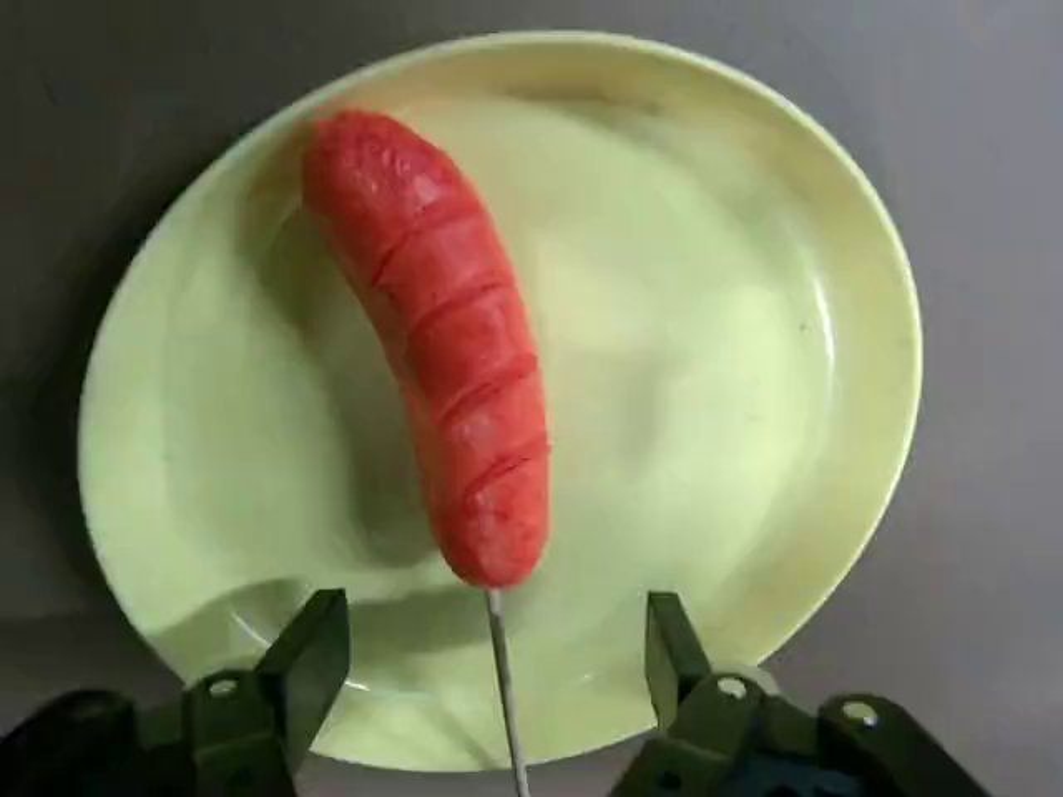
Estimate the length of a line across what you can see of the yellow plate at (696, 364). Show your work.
Real span ≈ 18.2 cm
Edge pixels: (121, 607), (876, 194)
Apparent span = sqrt((876 - 121)^2 + (607 - 194)^2) = 861 px
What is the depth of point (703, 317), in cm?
15.5
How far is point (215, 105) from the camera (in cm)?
11.5
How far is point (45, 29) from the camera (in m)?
0.106
